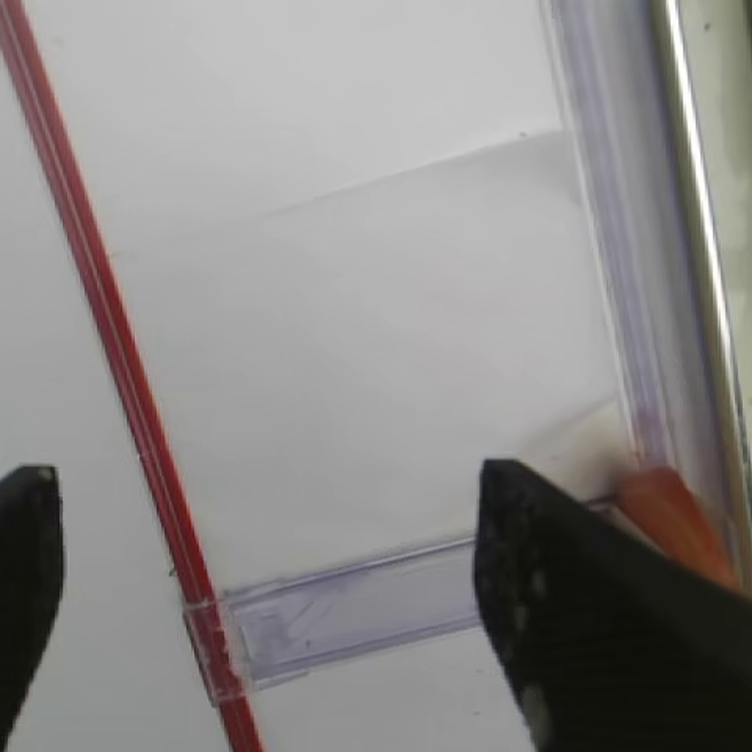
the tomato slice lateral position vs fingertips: right 4.5in
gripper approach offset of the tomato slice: 3.5in
